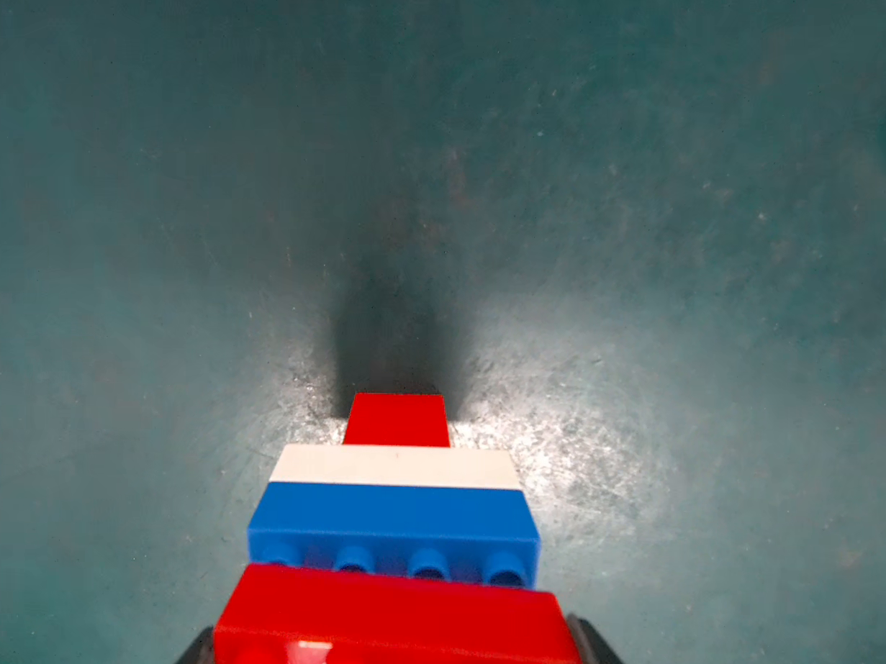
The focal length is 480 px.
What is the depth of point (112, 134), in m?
0.151
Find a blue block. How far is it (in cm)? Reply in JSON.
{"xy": [453, 534], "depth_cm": 10.1}
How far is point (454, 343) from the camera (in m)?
0.165
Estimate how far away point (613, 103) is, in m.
0.140
